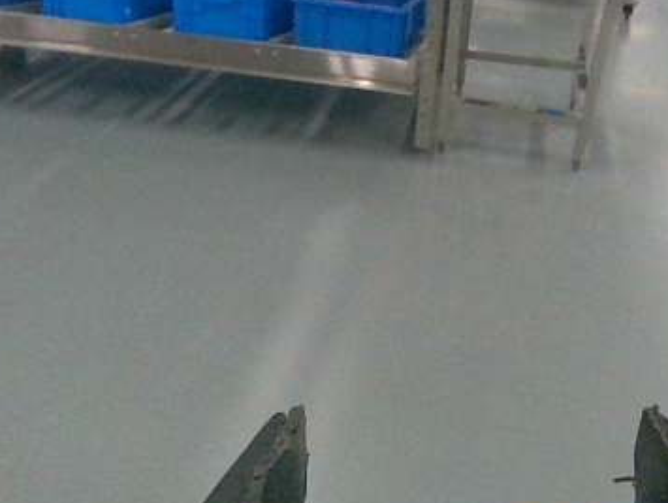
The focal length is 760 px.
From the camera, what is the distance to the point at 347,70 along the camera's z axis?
2375 mm

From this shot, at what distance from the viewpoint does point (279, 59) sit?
2408 millimetres

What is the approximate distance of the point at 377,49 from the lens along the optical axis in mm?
2338

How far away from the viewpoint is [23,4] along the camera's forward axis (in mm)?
2693

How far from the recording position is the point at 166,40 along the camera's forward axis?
8.117ft

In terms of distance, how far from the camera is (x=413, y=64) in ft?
7.63
